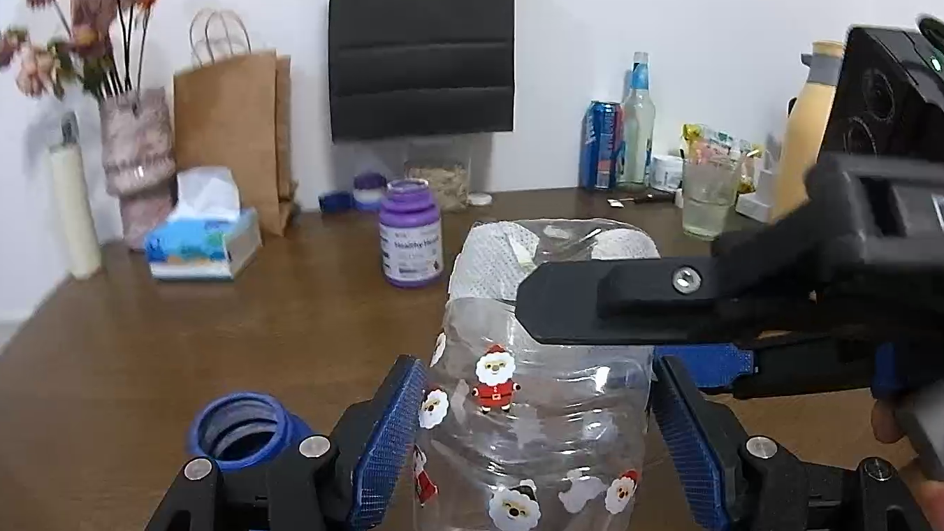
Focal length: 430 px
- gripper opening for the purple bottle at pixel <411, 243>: 6.2 centimeters
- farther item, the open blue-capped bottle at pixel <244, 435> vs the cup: the open blue-capped bottle
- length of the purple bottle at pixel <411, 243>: 10.8 centimeters
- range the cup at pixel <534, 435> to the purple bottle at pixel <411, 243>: 33.9 centimeters
